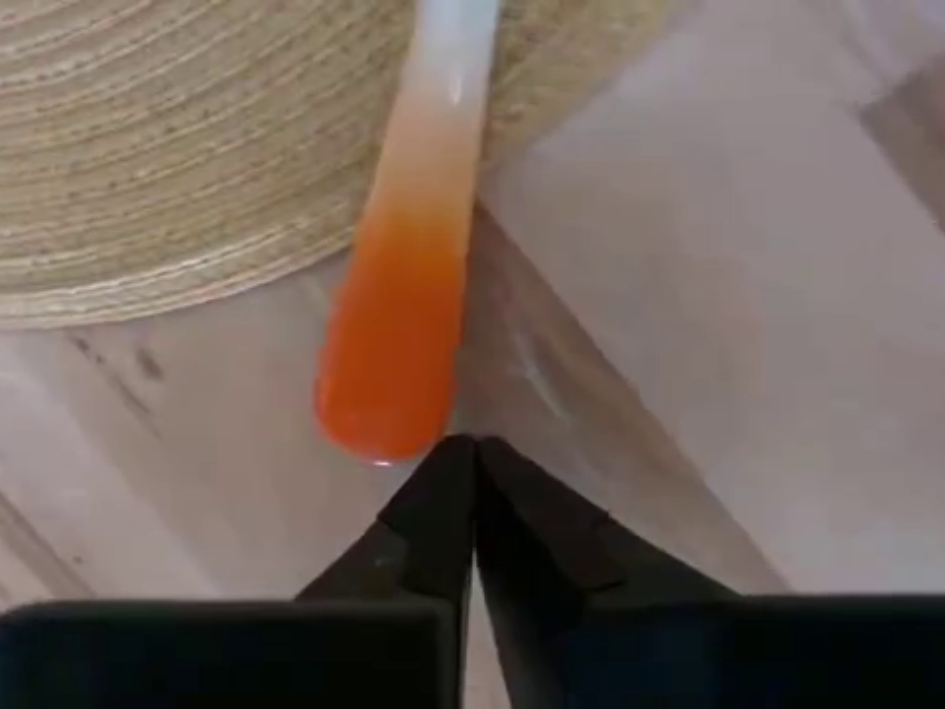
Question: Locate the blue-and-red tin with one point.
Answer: I can't spot any blue-and-red tin.

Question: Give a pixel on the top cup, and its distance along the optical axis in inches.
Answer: The camera can't see the top cup from here.

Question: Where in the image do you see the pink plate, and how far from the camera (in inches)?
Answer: I don't see any pink plate in this image.

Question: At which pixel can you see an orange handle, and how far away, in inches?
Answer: (404, 296), 3.4in

